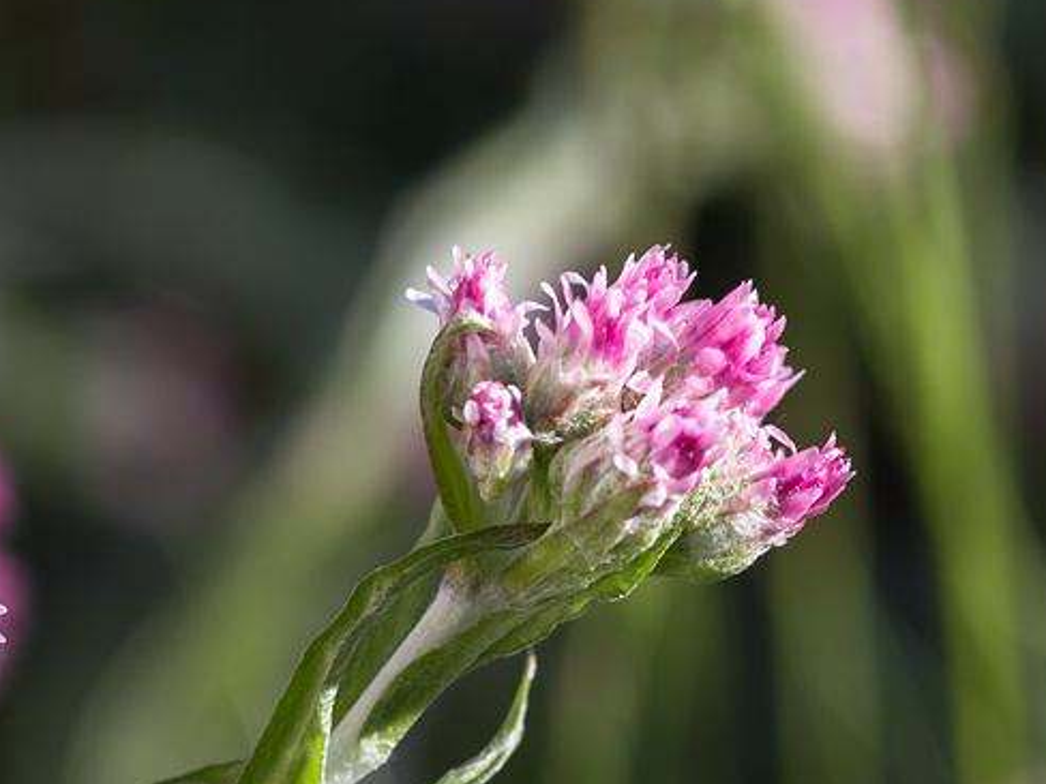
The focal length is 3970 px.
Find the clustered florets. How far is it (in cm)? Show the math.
Pixel: (626, 410)
Edges: (414, 298), (837, 493)
Apparent size = √((837 − 414)² + (493 − 298)²) = 466 px
Real size ≈ 2.3 cm
Depth = focal length × real size ÷ apparent size = 3970 × 2.3 ÷ 466 = 19.6 cm
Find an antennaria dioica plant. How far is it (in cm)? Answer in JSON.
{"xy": [500, 575], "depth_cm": 19.2}
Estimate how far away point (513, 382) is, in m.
0.20
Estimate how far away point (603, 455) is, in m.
0.19
